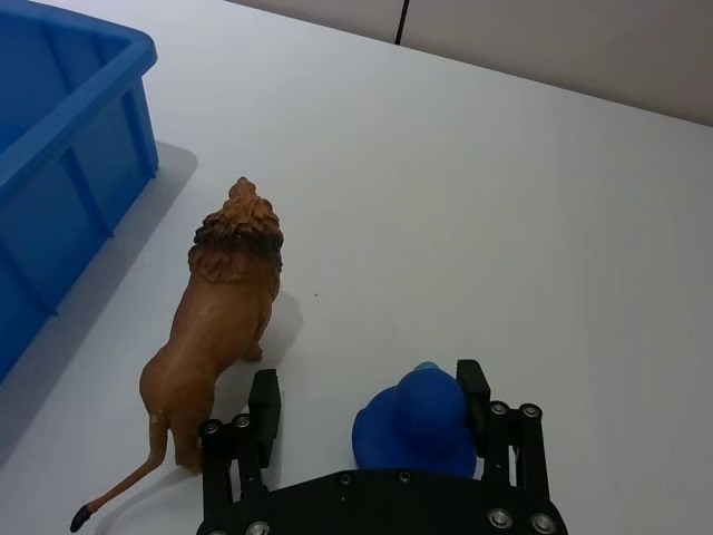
Q: Distance from the small blue toy near 417,422 to the brown lion doll near 216,323?
A: 7.8 cm
Q: The spot at pixel 369,122 closer than 80 cm to the lens?
A: Yes
Q: What's the depth of the spot at pixel 100,422 in this frame?
A: 16.7 cm
Q: Along the viewing direction, how far away is the spot at pixel 85,501?
A: 15.1 cm
Q: The brown lion doll near 216,323 vs the spot at pixel 347,431: is the first one nearer the camera?
A: Yes
Q: Estimate the real-world distance between the spot at pixel 641,18 and the spot at pixel 85,501.
A: 47.8 cm
Q: i need the depth for the small blue toy near 417,422
A: 15.5 cm
Q: Which has the larger depth value, the spot at pixel 641,18 or the spot at pixel 74,515?
A: The spot at pixel 641,18
